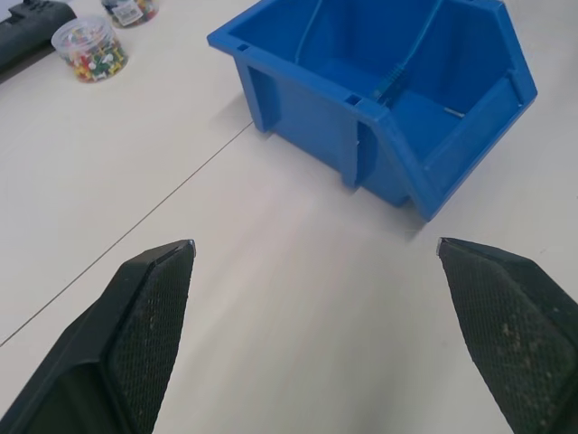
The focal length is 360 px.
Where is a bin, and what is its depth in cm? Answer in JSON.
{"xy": [396, 90], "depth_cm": 28.1}
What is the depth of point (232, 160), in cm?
28.1
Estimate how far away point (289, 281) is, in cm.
21.8
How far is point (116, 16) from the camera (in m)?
0.415
